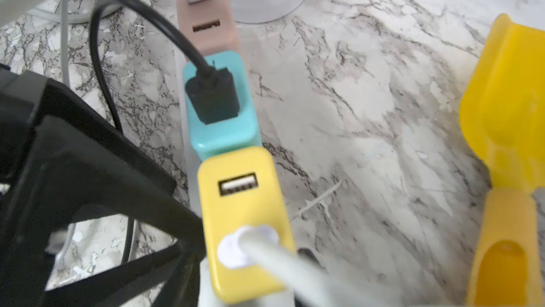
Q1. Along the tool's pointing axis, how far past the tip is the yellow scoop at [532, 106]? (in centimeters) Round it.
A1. 7 cm.

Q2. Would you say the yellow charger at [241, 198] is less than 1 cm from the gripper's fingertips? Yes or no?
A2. No.

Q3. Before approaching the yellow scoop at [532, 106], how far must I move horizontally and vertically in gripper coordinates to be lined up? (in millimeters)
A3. Right: 165 mm, up: 29 mm.

